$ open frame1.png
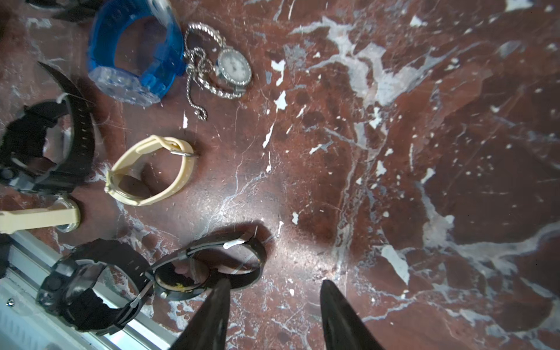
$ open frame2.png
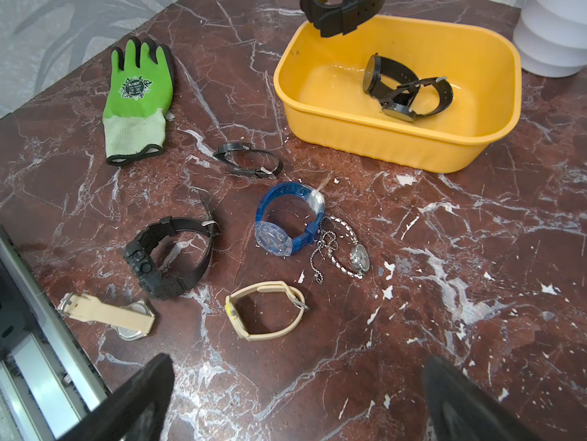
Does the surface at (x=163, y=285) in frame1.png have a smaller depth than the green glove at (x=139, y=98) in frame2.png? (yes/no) Yes.
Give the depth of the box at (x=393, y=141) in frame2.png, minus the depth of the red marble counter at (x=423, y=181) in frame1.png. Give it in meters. 0.131 m.
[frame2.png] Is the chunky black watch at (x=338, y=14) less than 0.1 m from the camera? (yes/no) No.
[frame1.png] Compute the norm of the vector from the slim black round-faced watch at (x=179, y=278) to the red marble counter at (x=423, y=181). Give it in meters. Approximately 0.182 m.
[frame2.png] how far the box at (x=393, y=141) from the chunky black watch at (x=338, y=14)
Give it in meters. Approximately 0.117 m.
